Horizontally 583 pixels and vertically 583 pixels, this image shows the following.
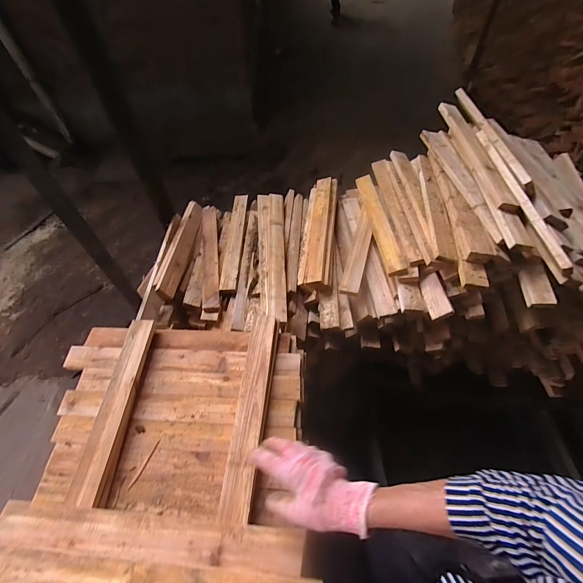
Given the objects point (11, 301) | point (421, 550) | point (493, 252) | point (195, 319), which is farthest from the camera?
point (11, 301)

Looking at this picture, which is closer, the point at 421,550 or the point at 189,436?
the point at 421,550

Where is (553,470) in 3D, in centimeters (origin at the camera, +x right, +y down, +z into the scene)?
(94.5, 64.3, 112.4)

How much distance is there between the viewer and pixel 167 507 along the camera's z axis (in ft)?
1.813

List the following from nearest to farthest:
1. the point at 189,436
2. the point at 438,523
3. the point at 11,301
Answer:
the point at 438,523
the point at 189,436
the point at 11,301

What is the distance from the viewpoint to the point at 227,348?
72.2cm

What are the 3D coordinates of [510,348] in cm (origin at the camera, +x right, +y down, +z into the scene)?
(74.0, 19.4, 105.6)

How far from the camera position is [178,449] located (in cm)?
60.6

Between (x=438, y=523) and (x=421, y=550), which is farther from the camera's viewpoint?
(x=421, y=550)

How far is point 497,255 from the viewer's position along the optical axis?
72.8 cm

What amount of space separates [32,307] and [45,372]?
1.336ft

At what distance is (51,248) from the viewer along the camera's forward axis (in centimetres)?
184.7

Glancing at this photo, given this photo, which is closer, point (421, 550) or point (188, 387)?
point (421, 550)

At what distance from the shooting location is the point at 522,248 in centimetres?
69.3

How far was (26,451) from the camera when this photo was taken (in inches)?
50.03

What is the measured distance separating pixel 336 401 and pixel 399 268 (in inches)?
24.75

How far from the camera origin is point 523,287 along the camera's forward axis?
2.444 feet

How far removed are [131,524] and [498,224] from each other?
0.949 m

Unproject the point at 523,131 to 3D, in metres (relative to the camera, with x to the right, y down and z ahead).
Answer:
(1.592, -1.099, 2.140)

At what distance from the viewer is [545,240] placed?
2.278ft

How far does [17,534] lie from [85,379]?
0.281 meters

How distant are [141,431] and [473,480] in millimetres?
586

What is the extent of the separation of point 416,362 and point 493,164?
0.630 metres
